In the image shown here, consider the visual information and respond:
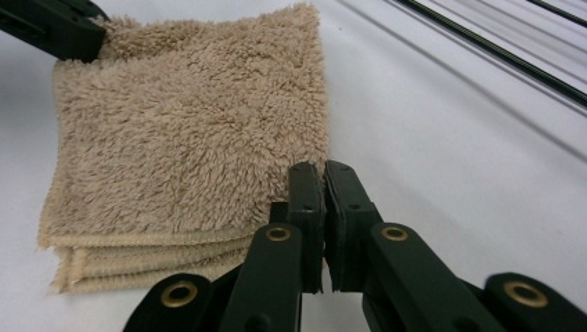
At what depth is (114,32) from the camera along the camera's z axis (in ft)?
0.460

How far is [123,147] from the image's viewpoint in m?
0.116

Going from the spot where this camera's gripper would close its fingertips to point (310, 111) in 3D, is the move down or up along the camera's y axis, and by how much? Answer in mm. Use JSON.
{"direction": "up", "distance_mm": 31}

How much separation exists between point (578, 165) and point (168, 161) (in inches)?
6.68

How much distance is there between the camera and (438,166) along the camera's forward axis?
13.6 centimetres

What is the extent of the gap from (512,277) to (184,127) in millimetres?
109

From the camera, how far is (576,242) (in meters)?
0.115

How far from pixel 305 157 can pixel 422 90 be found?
85mm

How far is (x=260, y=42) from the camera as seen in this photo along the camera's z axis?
0.482 feet

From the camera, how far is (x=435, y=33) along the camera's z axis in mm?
173

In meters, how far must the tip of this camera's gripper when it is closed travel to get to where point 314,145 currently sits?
0.016

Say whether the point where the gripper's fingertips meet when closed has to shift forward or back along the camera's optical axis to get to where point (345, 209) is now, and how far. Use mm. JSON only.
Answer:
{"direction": "back", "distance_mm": 36}

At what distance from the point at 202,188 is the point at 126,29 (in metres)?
0.098

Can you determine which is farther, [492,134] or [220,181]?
[492,134]

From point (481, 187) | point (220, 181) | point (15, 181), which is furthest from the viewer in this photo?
point (15, 181)

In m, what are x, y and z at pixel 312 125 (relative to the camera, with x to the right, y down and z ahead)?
(0.008, -0.017, 0.120)

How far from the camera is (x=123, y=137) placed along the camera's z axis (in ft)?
0.387

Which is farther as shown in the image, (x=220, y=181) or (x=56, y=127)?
(x=56, y=127)

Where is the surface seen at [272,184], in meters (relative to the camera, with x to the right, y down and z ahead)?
(-0.007, 0.006, 0.107)

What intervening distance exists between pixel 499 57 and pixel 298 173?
0.140 metres

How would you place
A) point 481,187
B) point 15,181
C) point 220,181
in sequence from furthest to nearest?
1. point 15,181
2. point 481,187
3. point 220,181

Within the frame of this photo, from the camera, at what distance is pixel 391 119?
0.150m

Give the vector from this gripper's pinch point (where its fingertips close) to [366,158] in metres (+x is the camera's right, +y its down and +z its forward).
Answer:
(0.026, -0.012, 0.030)

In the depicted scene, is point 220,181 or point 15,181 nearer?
point 220,181

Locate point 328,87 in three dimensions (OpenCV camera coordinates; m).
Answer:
(0.020, -0.043, 0.164)

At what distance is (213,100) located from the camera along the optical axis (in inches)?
4.99

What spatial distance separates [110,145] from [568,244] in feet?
0.597
